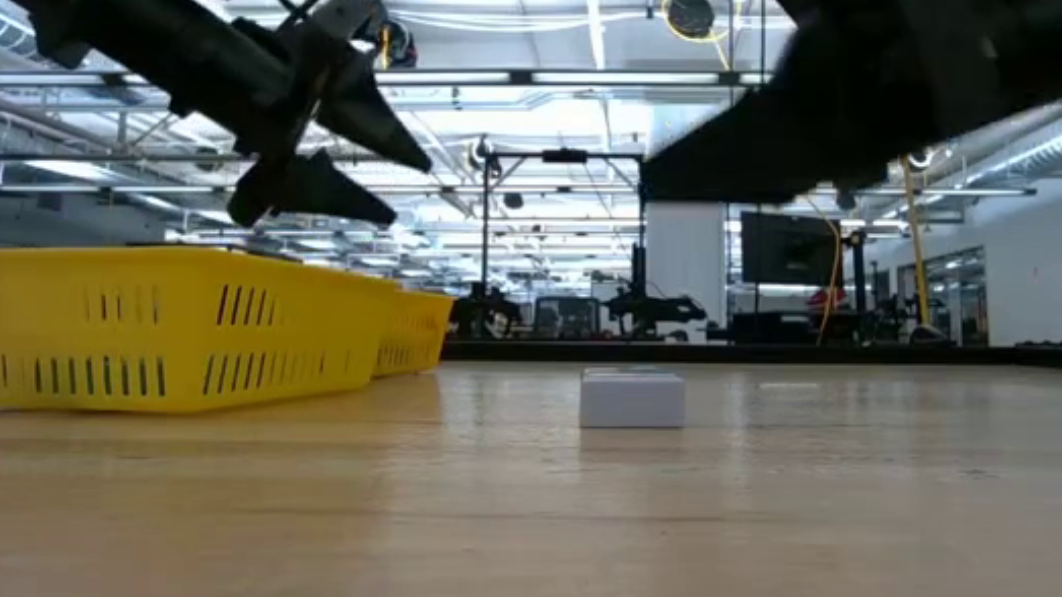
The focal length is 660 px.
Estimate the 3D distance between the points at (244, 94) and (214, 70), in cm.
2.0
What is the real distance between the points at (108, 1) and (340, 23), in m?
0.132
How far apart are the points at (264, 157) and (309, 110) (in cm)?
5.9
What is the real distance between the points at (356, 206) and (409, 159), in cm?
6.6
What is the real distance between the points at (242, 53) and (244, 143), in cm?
5.3
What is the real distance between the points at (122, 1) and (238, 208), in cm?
13.5
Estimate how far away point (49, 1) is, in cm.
38.9
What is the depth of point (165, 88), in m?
0.392
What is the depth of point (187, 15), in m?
0.384
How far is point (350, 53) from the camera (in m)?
0.396
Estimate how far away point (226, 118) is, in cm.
39.8
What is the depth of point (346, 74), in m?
0.384
